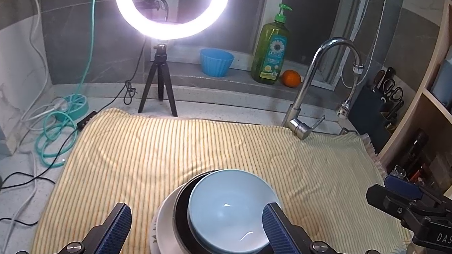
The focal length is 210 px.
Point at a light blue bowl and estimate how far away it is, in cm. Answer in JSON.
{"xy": [216, 61], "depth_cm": 58.1}
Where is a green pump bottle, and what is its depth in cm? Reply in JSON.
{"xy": [268, 58], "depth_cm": 57.8}
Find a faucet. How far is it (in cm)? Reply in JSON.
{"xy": [300, 129], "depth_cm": 51.7}
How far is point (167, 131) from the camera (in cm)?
48.7
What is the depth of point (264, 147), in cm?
49.1
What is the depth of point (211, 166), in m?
0.42
